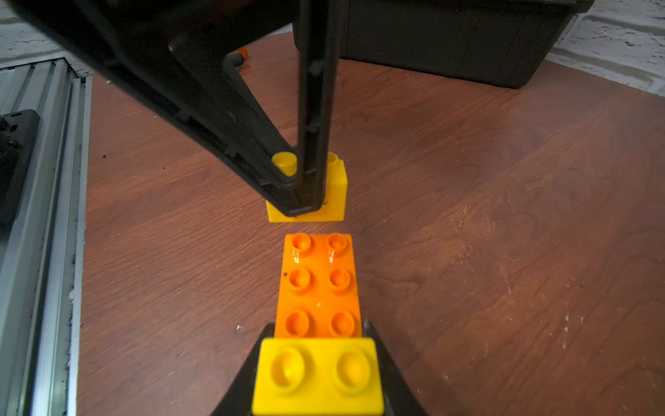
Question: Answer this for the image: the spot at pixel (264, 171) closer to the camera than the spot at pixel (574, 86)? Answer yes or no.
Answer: Yes.

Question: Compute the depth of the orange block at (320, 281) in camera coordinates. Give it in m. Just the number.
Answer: 0.090

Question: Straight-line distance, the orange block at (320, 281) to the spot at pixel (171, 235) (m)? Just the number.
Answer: 0.145

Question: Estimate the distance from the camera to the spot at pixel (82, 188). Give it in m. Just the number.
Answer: 0.213

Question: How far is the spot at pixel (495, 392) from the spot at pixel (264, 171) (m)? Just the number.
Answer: 0.155

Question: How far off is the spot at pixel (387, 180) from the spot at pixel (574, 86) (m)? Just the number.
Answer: 0.363

